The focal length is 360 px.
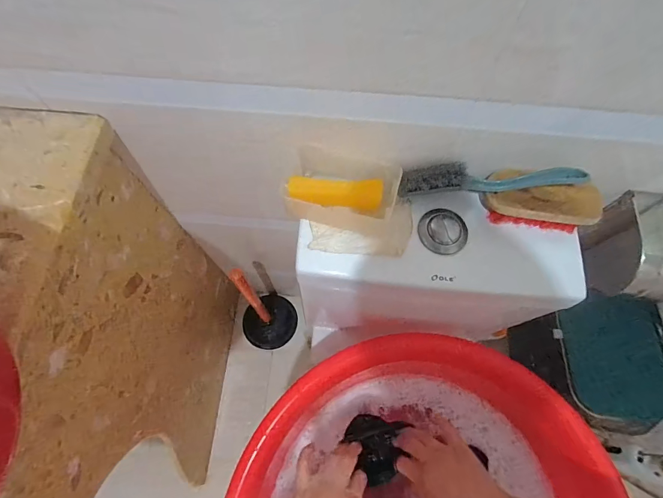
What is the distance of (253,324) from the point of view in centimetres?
108.8

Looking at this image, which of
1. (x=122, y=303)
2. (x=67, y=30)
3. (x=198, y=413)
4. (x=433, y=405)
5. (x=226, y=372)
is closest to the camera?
(x=67, y=30)

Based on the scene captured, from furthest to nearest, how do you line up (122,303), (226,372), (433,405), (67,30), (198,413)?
(226,372)
(198,413)
(433,405)
(122,303)
(67,30)

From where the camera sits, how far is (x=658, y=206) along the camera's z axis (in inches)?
17.48

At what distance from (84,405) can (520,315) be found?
55.8cm

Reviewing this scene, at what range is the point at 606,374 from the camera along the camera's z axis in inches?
27.05

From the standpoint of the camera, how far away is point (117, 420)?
1.728 feet

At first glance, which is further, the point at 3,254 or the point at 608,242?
the point at 608,242

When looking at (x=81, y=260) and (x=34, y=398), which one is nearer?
(x=34, y=398)

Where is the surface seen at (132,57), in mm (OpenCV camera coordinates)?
(-253, -243, 459)

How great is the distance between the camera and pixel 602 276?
63.5 cm

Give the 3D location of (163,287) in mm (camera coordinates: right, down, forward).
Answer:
(-294, 67, 632)

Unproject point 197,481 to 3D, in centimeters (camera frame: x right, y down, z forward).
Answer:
(-35.6, 61.7, 95.9)

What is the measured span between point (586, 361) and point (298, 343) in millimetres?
714

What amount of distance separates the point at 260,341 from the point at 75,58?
83.9 centimetres

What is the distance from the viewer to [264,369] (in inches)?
42.83

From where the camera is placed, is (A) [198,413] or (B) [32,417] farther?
(A) [198,413]

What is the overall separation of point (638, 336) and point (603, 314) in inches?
2.45

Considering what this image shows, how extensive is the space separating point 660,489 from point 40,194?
1276mm

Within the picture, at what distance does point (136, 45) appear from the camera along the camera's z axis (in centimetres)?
45.7

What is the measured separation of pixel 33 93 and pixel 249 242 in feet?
1.269

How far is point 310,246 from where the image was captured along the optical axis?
42.8cm

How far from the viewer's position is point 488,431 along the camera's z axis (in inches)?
23.11
